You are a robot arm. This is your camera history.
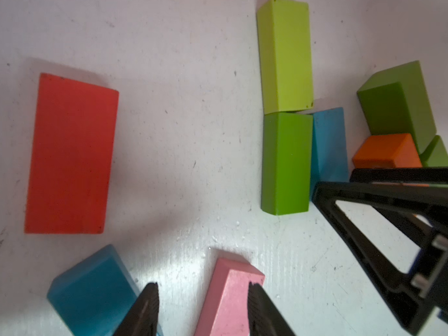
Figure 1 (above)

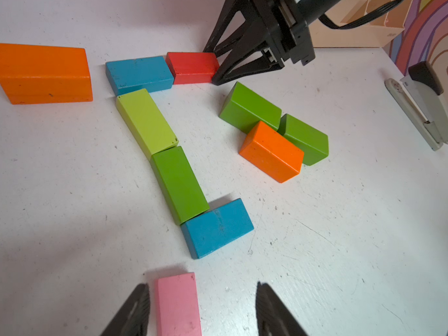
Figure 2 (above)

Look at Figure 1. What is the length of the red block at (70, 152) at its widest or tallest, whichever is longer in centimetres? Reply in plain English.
6.0 cm or so.
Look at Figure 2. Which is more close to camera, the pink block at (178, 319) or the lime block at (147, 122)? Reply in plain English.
The pink block is in front.
